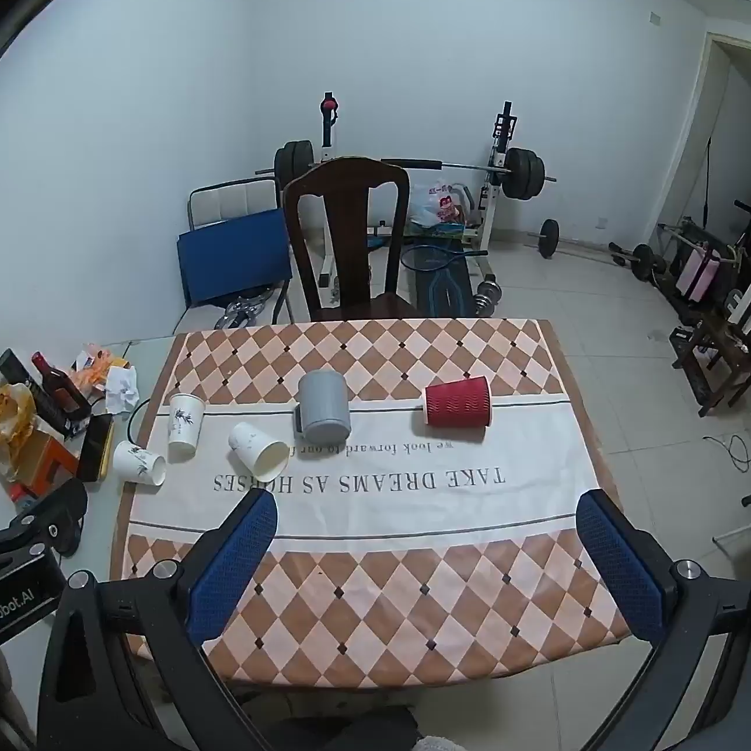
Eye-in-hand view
Q: Which side of the grey mug is the red ribbed paper cup on, left or right?
A: right
Q: Pushing the red ribbed paper cup in a straight line until it touches the grey mug: which way does the red ribbed paper cup travel in the camera's view, left or right?
A: left
